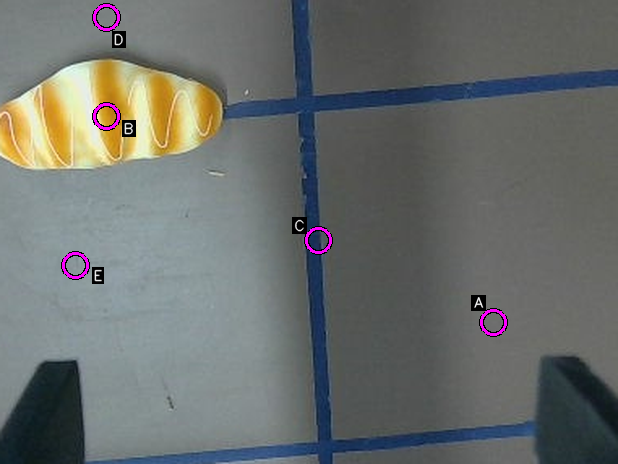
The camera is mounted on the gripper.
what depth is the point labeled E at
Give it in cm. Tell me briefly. About 47.7 cm.
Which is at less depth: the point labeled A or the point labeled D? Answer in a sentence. The closer one is the point labeled D.
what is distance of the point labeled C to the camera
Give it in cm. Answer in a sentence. Its depth is about 48.7 cm.
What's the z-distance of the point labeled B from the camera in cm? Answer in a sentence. I'd estimate 41.8 cm.
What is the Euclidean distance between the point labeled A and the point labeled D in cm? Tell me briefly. Just about 31.5 cm.
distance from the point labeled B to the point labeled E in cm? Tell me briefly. About 11.0 cm.
